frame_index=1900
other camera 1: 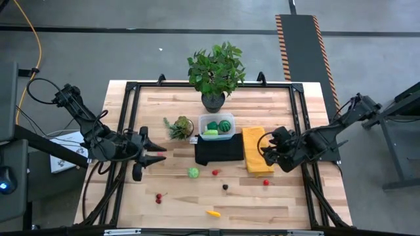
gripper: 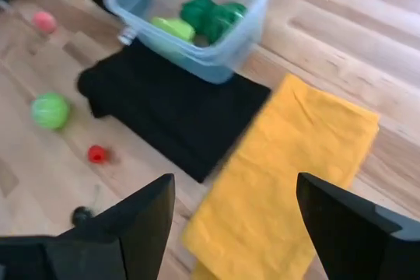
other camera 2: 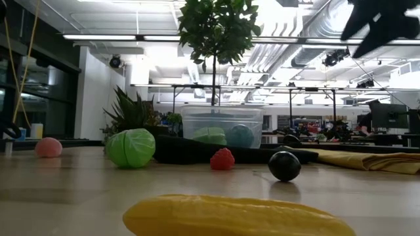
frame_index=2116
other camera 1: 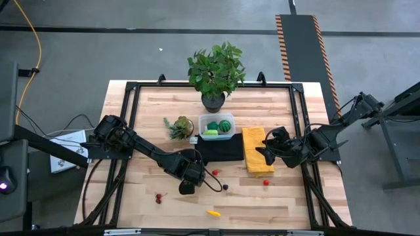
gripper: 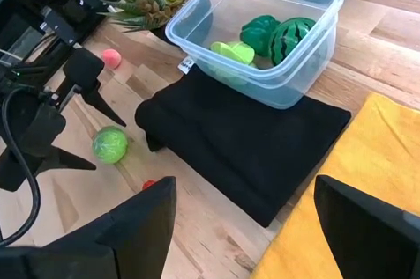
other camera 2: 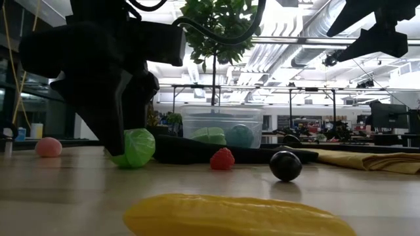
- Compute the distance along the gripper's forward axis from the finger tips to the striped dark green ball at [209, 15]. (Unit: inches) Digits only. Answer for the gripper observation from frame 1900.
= 9.4
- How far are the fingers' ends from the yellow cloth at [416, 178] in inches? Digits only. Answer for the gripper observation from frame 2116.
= 7.8
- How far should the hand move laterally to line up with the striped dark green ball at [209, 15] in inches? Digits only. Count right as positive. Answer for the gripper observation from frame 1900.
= -0.7
